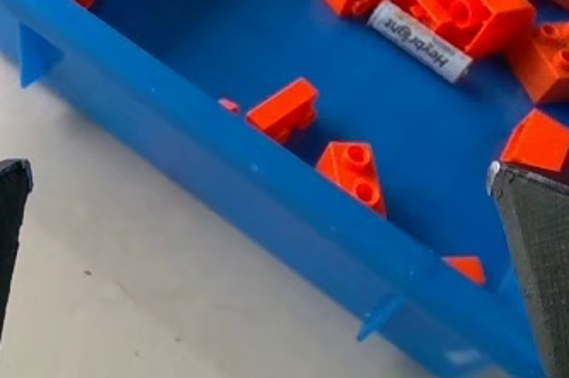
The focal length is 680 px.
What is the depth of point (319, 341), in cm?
20.9
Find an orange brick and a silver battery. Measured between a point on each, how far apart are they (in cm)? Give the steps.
Orange brick: pixel (559, 65), depth ≈ 27.3 cm
Silver battery: pixel (436, 53), depth ≈ 27.5 cm
Offset in the image plane ≈ 5.0 cm
Depth offset = 27.5 − 27.3 = 0.2 cm
Straight-line distance = √(offset in the image plane² + depth offset²) = √(5.0² + 0.2²) = 5.0 cm
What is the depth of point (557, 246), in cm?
8.4
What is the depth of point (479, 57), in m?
0.291
